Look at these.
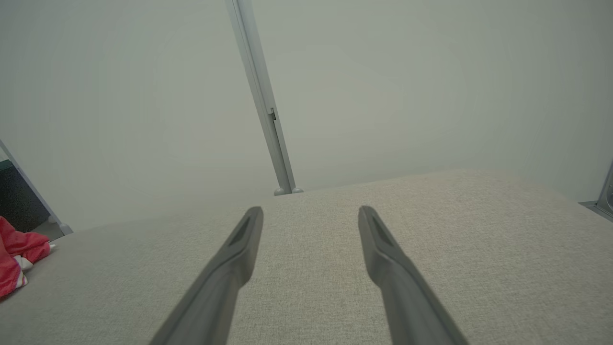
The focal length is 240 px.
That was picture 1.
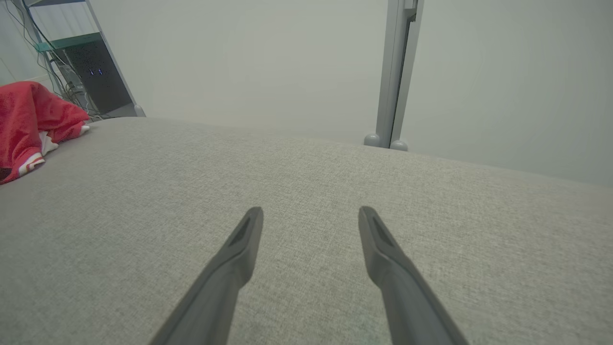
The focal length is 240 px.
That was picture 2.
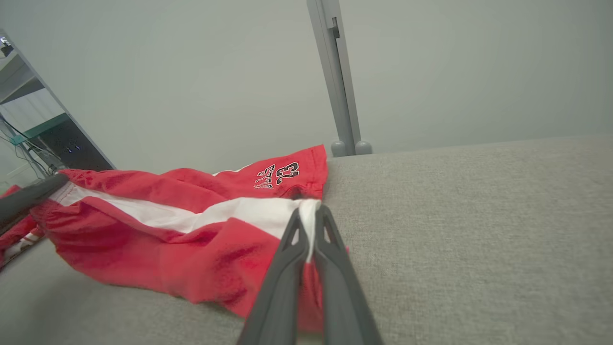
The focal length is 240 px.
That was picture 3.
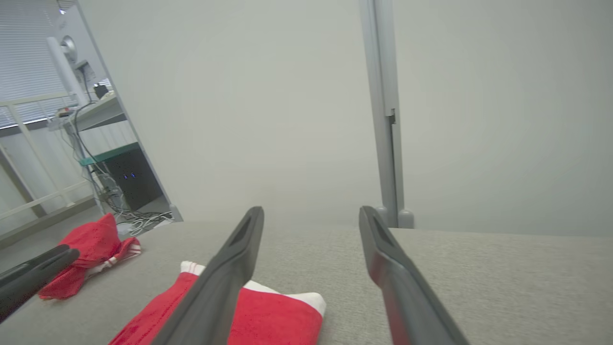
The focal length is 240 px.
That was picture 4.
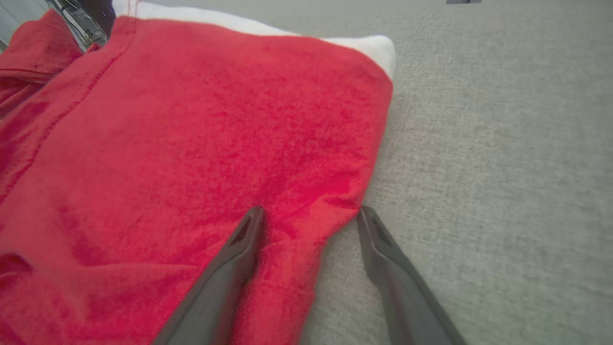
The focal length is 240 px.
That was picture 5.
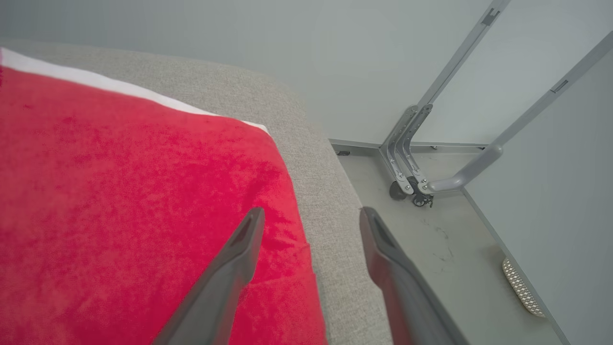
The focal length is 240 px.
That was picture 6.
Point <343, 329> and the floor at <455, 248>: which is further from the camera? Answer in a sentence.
It's the floor at <455, 248>.
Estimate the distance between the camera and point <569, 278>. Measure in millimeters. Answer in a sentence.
The camera is 466mm from point <569, 278>.
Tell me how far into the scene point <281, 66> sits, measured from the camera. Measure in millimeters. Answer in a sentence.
It's about 542mm away.
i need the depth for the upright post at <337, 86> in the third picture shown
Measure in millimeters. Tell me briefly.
533mm, roughly.
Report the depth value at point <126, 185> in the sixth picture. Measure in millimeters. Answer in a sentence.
Its depth is about 143mm.
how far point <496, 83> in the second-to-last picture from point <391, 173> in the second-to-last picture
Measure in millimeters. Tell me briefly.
Around 75mm, point to point.
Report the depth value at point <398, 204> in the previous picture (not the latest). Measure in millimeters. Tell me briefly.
Looks like 92mm.
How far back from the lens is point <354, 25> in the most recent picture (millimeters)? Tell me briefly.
About 506mm.
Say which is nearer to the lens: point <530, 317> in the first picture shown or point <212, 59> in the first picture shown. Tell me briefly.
point <530, 317> in the first picture shown
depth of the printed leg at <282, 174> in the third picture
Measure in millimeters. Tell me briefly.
About 286mm from the camera.
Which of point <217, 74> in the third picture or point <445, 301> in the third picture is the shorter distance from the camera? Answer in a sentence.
It's point <445, 301> in the third picture.
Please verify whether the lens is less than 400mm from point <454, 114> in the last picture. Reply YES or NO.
NO.
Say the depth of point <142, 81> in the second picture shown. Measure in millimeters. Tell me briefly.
About 859mm from the camera.
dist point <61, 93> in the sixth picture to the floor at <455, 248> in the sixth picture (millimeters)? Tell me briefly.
Roughly 863mm.
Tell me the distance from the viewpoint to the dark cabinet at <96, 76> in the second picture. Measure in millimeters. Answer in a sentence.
Its depth is about 1661mm.
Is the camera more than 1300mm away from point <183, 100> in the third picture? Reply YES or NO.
NO.
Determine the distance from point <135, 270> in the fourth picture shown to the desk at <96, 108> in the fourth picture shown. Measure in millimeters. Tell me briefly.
Around 1191mm.
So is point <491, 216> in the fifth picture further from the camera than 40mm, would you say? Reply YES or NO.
YES.
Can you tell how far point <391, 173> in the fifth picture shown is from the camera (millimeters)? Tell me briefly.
100mm, roughly.
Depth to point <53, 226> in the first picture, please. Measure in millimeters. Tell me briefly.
Approximately 1595mm.
